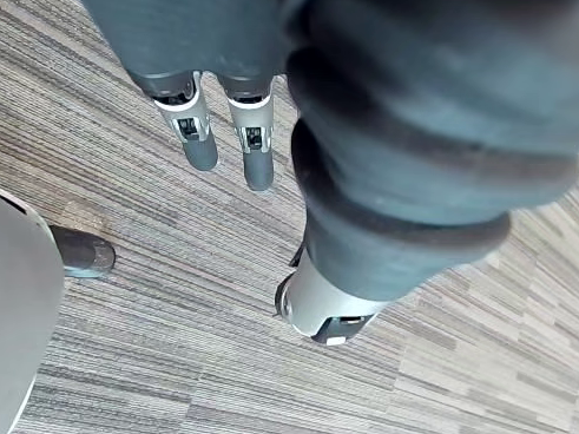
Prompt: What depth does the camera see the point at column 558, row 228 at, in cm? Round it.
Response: 110 centimeters

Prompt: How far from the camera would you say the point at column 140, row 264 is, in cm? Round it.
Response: 56 centimeters

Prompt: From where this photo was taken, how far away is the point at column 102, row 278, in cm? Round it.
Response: 53 centimeters

